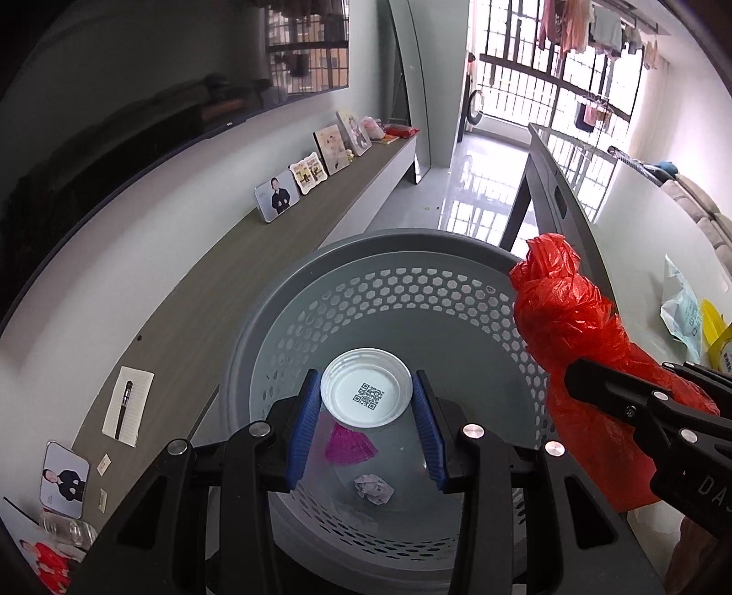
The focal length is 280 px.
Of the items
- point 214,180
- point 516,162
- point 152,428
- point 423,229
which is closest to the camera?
point 423,229

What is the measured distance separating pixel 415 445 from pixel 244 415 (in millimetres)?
197

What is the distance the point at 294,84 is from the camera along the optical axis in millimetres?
673

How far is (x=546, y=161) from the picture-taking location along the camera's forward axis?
0.458m

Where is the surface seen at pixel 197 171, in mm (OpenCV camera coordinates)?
(-450, -360, 586)

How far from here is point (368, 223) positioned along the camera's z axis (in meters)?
1.136

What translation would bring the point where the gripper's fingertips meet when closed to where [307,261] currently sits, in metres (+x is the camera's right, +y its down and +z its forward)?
(-0.044, -0.069, 0.080)

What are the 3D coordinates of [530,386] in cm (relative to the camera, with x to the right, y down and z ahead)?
(15.9, 7.7, 23.1)

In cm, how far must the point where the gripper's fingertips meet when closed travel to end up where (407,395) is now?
2.4

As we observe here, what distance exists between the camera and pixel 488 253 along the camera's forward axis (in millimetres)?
225

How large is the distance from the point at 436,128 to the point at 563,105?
2.368 m

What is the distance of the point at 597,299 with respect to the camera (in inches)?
4.07

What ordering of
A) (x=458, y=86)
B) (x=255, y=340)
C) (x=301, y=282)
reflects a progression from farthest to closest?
(x=458, y=86) → (x=301, y=282) → (x=255, y=340)

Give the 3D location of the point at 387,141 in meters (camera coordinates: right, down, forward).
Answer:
(0.116, -0.903, 1.340)

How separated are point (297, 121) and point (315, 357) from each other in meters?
1.001

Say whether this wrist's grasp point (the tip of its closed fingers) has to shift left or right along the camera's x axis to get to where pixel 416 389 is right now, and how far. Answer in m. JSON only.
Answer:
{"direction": "right", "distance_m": 0.021}

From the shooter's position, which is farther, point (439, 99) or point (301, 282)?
point (439, 99)

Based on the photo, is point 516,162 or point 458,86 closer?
point 458,86

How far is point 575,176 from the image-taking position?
0.348 metres

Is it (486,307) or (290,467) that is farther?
(486,307)

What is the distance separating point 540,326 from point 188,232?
2.628ft

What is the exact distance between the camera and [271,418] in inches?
3.46

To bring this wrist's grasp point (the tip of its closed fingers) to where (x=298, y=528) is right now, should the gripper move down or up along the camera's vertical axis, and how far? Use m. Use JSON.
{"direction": "down", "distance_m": 0.073}

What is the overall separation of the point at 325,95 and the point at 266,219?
2.267ft

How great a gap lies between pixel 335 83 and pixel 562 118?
3465mm

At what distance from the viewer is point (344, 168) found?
1.089 m

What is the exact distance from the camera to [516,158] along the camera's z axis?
8.194 ft
